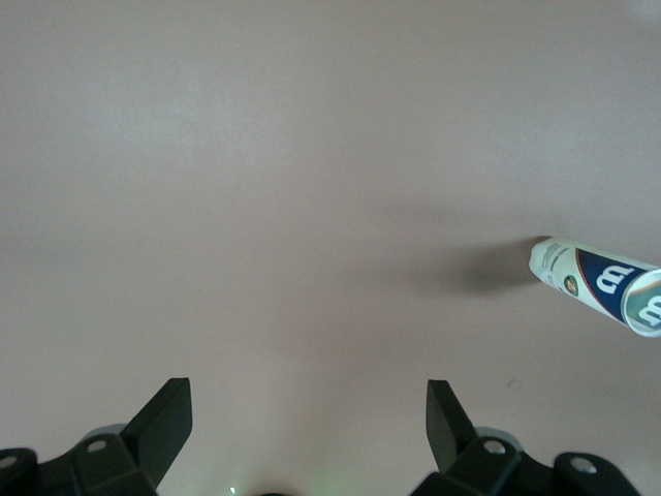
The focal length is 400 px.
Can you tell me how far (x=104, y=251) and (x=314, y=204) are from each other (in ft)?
1.069

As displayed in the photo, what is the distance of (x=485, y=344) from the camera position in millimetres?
662

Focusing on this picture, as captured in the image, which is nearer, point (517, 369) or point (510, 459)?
point (510, 459)

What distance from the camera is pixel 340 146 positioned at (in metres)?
0.581

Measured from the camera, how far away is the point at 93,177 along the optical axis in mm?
577

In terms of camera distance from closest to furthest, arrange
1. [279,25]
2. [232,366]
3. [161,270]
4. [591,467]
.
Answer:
[591,467]
[279,25]
[161,270]
[232,366]

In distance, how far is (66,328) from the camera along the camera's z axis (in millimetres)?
627

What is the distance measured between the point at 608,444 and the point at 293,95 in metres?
0.805

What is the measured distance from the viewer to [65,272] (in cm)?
60.7

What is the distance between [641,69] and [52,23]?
82.2cm

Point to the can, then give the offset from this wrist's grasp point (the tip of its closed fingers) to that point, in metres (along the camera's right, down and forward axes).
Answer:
(599, 284), offset (0.322, -0.024, 0.301)

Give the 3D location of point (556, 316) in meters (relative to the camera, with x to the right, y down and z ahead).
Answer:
(0.366, 0.106, 0.655)

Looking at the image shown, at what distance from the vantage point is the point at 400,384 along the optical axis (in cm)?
67.2

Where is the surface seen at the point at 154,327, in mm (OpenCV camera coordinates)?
(-284, 118, 632)

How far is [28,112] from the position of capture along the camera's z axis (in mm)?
555

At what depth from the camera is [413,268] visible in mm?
627

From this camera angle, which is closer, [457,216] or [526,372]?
[457,216]

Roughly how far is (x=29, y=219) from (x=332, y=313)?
47.4 cm
